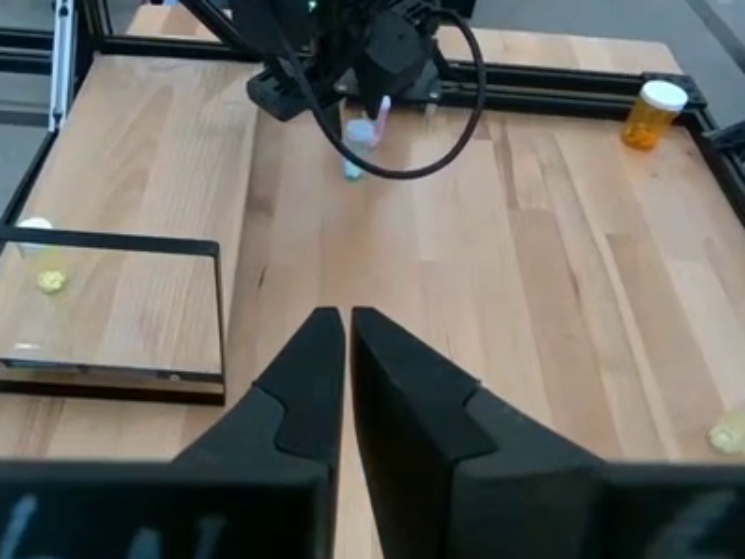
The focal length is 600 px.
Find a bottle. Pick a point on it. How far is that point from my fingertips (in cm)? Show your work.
Where the fingertips would meet: at (343, 338), depth ≈ 10.9 cm
Bottle: at (661, 104), depth ≈ 65.3 cm
Ahead = object depth − fingertip depth = 65.3 − 10.9 = 54.4 cm
Right of the fingertips ≈ 40.1 cm
Down from the fingertips ≈ -16.3 cm
Straight-line distance = √(ahead² + right² + down²) = √(54.4² + 40.1² + (-16.3)²) = 69.5 cm
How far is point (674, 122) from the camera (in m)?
0.730
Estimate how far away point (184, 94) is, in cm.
66.7
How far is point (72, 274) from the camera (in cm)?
49.3
